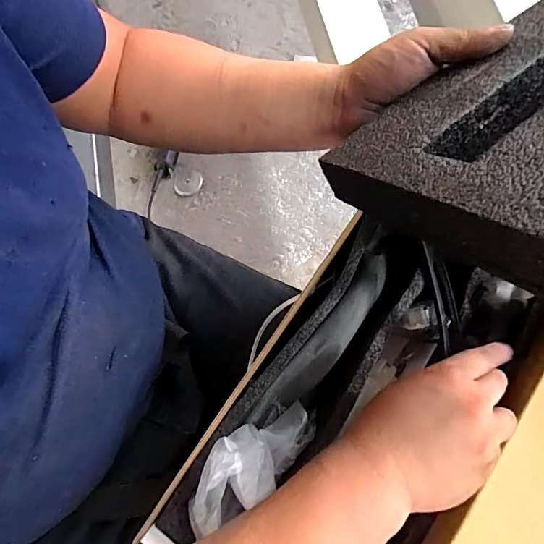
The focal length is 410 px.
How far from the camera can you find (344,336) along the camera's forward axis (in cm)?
36.9

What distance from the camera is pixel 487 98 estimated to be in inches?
9.93

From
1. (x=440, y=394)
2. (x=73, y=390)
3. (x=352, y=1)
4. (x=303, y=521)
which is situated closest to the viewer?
(x=303, y=521)

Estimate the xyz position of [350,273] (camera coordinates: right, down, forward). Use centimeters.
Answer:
(7.2, 0.2, 37.7)

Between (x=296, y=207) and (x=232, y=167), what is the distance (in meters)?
0.20

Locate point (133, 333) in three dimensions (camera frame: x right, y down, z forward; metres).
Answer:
(-0.117, 0.052, 0.347)

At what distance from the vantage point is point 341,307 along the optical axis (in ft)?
1.21

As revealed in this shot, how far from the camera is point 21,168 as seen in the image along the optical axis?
0.25 metres

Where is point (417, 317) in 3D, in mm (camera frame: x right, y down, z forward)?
(130, 41, 370)

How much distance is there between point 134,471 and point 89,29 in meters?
0.40

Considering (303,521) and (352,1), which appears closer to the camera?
(303,521)

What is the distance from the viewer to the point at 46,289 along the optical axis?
0.28m

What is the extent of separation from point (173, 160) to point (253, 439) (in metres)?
0.90

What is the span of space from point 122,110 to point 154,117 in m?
0.03

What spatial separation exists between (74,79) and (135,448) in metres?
0.34

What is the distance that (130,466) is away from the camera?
41.4cm

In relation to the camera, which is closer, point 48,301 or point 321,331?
point 48,301

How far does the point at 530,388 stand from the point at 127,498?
372mm

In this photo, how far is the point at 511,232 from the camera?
17.1cm

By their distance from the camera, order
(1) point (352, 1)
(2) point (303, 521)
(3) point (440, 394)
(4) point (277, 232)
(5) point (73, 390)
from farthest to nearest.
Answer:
(4) point (277, 232), (1) point (352, 1), (5) point (73, 390), (3) point (440, 394), (2) point (303, 521)

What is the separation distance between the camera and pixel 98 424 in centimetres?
33.3

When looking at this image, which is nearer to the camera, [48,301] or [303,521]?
[303,521]

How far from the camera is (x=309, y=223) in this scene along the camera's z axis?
1.05 metres
